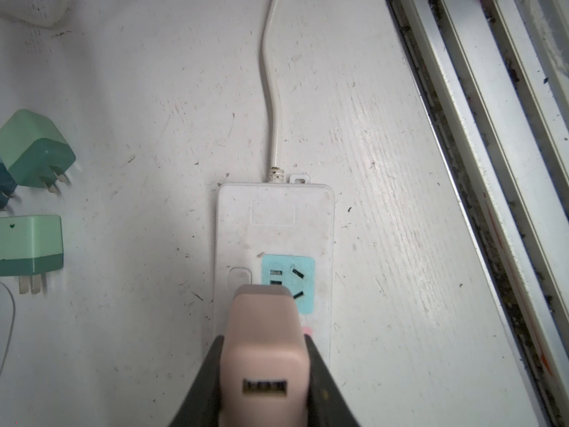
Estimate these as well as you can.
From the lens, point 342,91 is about one hundred eighty-five millimetres away.
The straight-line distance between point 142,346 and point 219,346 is one hundred fifty-nine millimetres.
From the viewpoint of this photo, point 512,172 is one hundred eighty-one millimetres away.
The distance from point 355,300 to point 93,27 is three hundred six millimetres.
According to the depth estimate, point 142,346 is one hundred ninety-four millimetres from the camera.
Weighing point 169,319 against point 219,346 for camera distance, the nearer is point 219,346.
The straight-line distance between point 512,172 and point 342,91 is one hundred twenty-eight millimetres.
